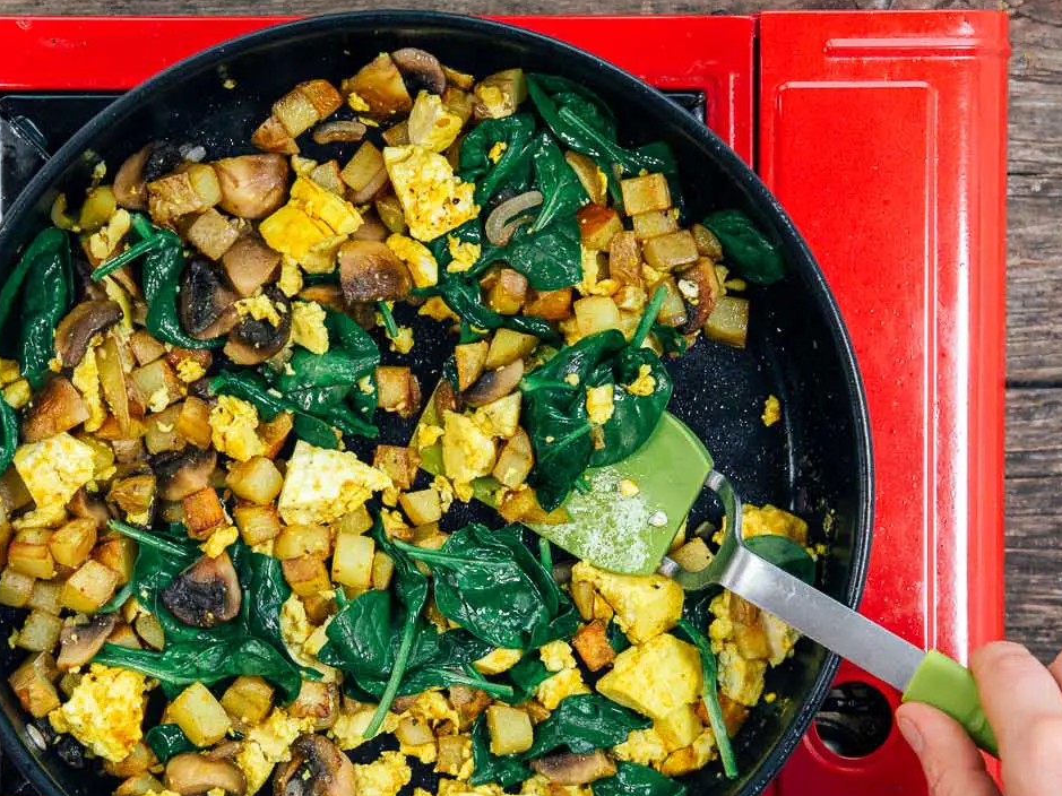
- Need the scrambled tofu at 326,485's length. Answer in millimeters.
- It's 33mm long.
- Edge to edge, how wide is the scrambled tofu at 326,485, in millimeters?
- 23mm wide.
